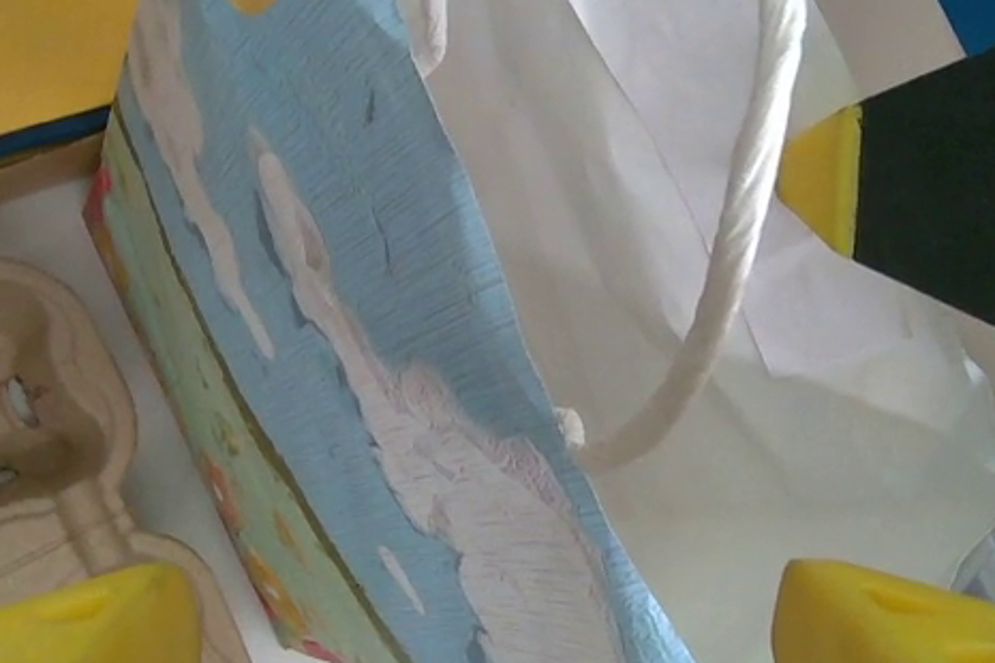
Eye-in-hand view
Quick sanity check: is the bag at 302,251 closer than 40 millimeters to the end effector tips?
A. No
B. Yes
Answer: A
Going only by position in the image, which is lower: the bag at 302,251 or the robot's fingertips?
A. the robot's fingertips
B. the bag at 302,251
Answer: A
